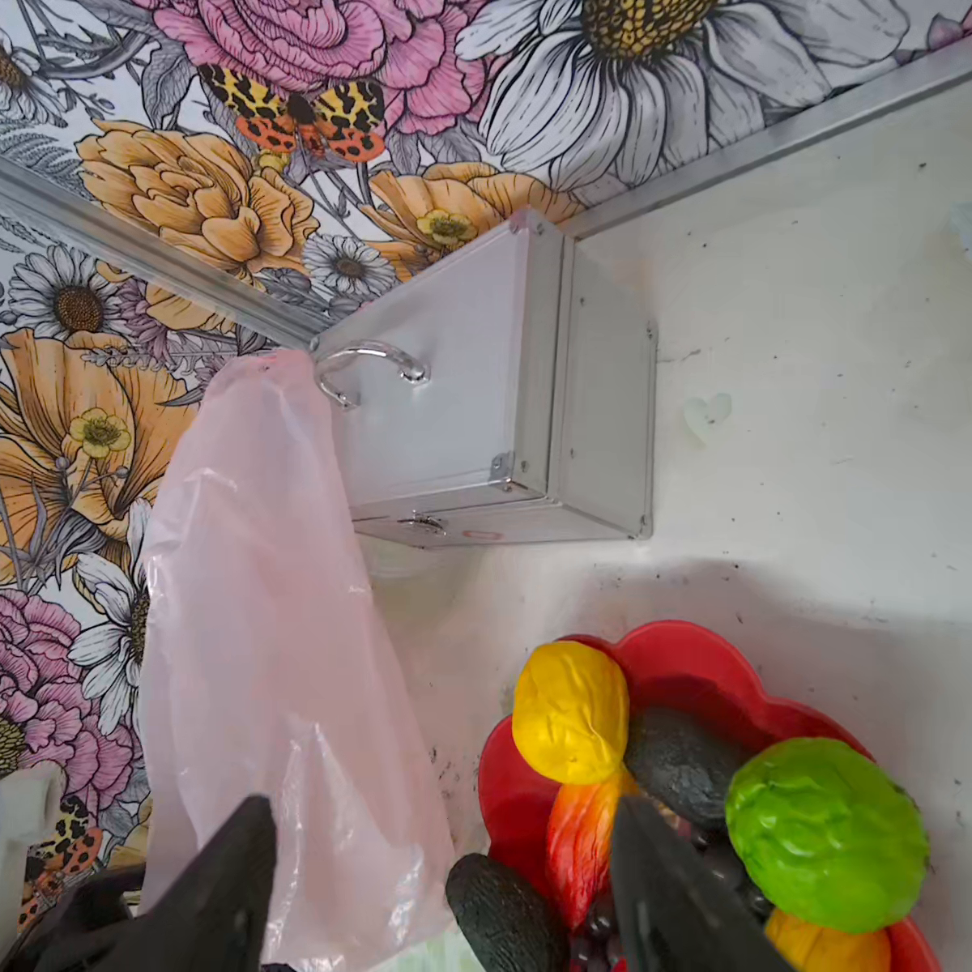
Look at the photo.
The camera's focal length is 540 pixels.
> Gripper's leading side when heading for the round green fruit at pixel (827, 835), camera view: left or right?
right
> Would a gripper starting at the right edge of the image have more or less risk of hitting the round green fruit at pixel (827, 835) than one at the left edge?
more
